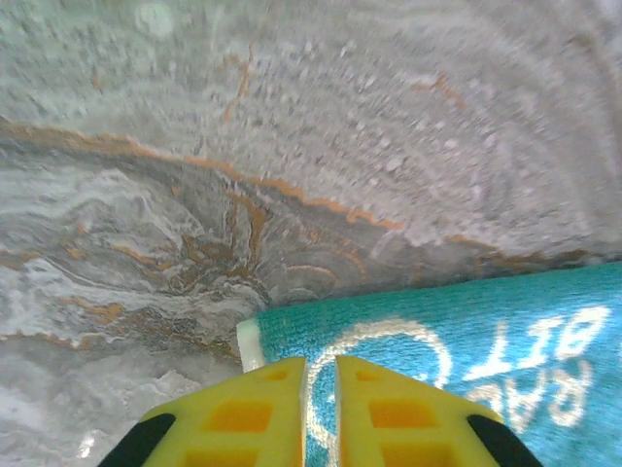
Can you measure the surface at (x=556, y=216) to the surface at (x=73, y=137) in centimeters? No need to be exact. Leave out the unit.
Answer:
16
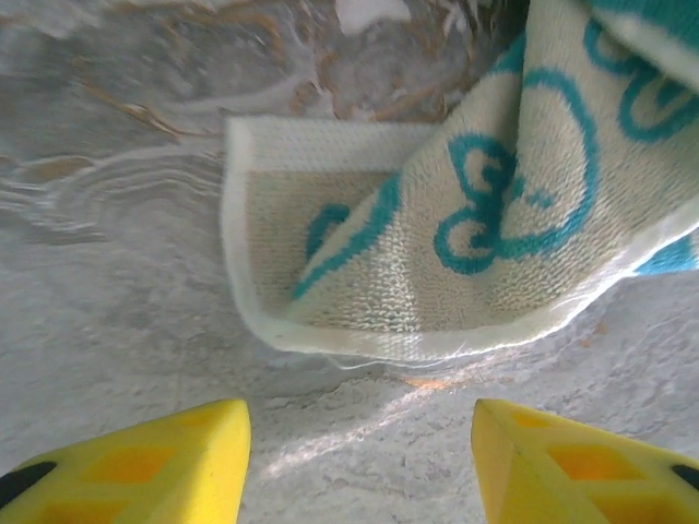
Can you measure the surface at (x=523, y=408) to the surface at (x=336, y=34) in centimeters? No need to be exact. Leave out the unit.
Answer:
11
